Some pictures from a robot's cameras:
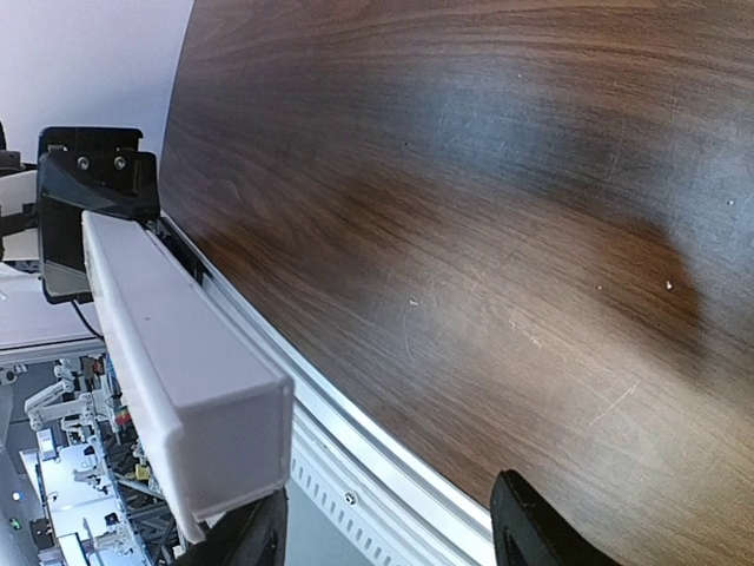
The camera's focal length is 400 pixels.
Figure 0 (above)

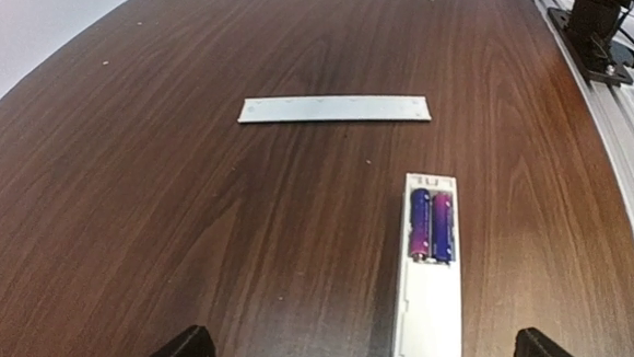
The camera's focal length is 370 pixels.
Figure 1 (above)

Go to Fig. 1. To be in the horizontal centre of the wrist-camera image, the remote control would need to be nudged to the left.
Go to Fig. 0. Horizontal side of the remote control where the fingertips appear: right
